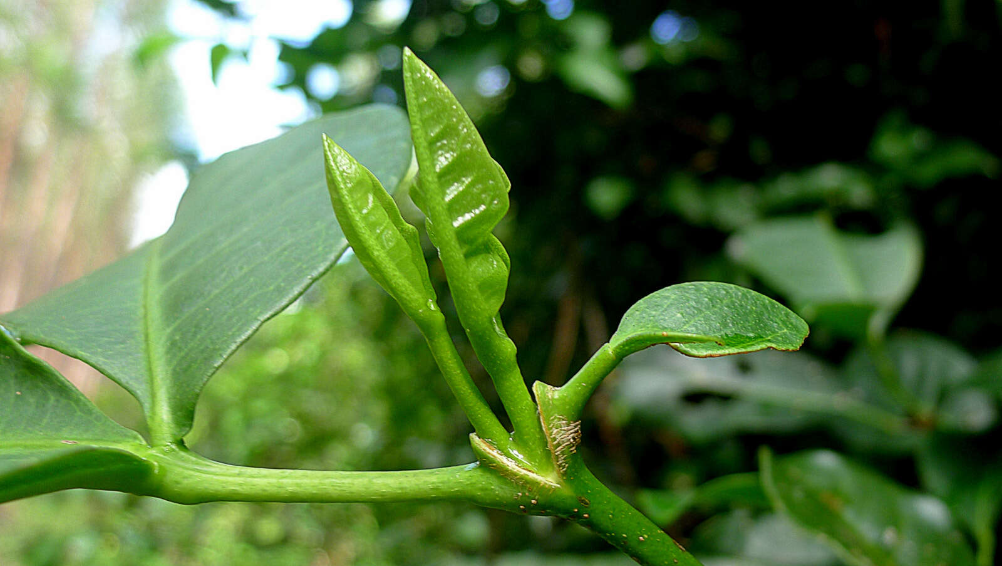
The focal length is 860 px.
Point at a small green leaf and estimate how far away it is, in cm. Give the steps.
Location: (458, 190)
Edge pixels: (408, 49), (492, 314)
Apparent size = √((492 − 408)² + (314 − 49)²) = 278 px
Real size ≈ 3.5 cm
Distance = focal length × real size / apparent size = 860 × 3.5 / 278 = 10.8 cm
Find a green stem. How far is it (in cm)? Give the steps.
Location: (315, 484)
Edge pixels: (153, 477), (510, 490)
Apparent size = √((510 − 153)² + (490 − 477)²) = 357 px
Real size ≈ 4.5 cm
Distance = focal length × real size / apparent size = 860 × 4.5 / 357 = 10.8 cm
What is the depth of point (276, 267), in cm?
14.3
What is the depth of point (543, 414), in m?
0.11
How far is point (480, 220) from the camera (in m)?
0.11
